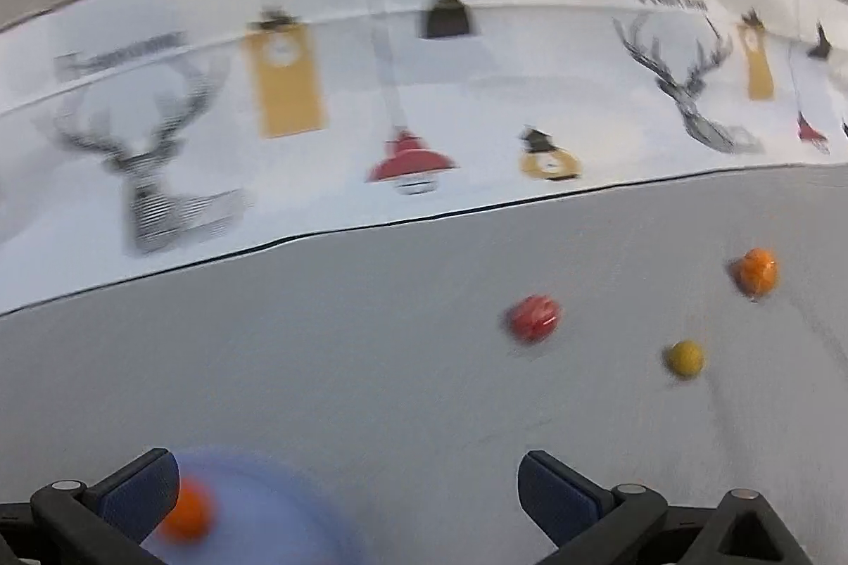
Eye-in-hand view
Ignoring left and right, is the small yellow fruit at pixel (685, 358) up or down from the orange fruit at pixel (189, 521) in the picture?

up

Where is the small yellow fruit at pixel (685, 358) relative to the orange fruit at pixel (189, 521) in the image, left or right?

right

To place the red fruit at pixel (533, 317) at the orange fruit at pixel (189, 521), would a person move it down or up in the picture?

down

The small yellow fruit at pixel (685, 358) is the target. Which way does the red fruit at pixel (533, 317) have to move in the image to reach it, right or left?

right

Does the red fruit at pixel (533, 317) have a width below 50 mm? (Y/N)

Y

